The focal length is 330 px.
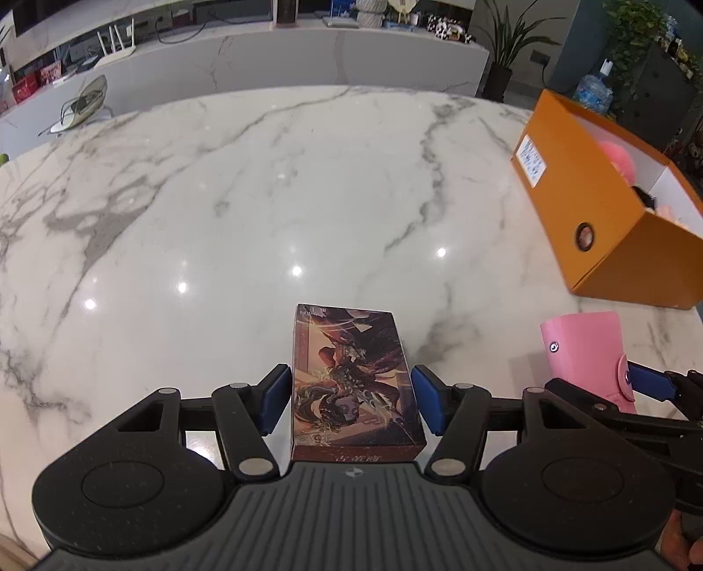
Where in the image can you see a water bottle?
(592, 92)

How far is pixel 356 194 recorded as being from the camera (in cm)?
29.8

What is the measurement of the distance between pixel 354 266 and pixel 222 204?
136 millimetres

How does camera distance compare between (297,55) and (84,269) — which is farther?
(297,55)

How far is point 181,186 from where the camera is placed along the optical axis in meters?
0.285

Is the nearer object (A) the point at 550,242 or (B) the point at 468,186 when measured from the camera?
(A) the point at 550,242

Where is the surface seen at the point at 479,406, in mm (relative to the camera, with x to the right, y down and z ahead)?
(36, 33, 86)

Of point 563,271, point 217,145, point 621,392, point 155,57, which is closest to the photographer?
point 621,392

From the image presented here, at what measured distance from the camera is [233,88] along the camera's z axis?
1.186 m

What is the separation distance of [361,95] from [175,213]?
1.079ft

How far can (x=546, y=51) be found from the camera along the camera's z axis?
144.0cm

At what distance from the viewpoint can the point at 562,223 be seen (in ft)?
0.906

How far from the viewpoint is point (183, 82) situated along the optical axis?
1.076 meters

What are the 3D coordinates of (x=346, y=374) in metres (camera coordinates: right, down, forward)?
(-0.003, 0.035, 0.138)

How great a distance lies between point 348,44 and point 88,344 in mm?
1484

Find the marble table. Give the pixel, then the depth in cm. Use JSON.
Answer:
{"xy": [263, 197], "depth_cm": 28.3}

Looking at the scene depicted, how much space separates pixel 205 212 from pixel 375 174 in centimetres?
17.1

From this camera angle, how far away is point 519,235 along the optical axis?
0.978ft

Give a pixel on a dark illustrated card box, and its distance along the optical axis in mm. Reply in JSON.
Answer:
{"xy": [353, 387], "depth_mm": 133}

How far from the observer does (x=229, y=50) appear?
1022 millimetres
